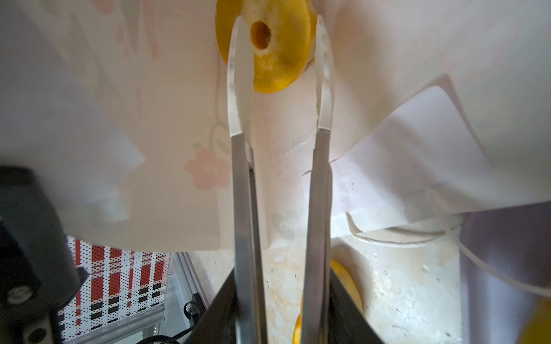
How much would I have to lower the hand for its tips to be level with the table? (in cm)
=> 8.8
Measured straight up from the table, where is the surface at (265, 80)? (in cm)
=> 5.3
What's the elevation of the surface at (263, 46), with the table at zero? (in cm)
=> 5.5
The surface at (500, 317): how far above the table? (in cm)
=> 0.0
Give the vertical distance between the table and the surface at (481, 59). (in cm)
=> 0.0
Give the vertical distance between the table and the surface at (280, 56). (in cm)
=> 5.0
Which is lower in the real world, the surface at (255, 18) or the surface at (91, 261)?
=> surface at (255, 18)
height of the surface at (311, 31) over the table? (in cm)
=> 4.6
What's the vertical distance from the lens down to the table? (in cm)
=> 15.1
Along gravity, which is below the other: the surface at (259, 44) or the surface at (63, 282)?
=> surface at (259, 44)
